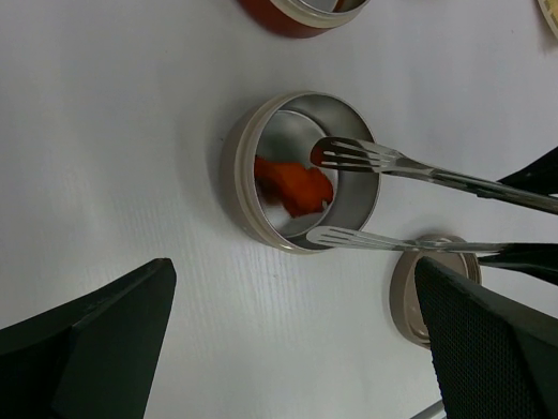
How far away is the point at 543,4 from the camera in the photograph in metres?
0.486

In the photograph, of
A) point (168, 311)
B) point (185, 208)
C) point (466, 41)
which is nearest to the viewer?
point (168, 311)

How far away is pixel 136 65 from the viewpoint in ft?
0.903

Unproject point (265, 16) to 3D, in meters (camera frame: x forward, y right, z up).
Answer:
(0.303, -0.010, 0.139)

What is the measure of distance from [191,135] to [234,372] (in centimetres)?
18.1

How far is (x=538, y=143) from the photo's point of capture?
511mm

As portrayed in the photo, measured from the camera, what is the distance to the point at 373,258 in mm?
386

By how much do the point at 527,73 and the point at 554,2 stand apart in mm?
96

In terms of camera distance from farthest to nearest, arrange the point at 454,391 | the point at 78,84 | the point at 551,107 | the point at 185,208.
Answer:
1. the point at 551,107
2. the point at 185,208
3. the point at 78,84
4. the point at 454,391

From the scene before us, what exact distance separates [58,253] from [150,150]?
0.283ft

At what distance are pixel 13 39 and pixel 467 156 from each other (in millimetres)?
412

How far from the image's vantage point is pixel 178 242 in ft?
0.965

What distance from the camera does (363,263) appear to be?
1.246 ft

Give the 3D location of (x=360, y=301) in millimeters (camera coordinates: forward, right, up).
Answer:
(380, 75, -84)

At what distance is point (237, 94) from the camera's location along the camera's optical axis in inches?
12.26

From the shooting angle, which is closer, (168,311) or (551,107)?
(168,311)

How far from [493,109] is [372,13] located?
193 mm

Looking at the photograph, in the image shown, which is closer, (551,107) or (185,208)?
(185,208)

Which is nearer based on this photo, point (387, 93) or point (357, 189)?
point (357, 189)

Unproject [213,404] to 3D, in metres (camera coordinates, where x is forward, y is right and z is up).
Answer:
(0.313, -0.049, -0.147)

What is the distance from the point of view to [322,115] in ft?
1.061

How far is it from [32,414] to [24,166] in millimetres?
213

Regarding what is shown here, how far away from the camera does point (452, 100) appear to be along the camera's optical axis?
430 millimetres
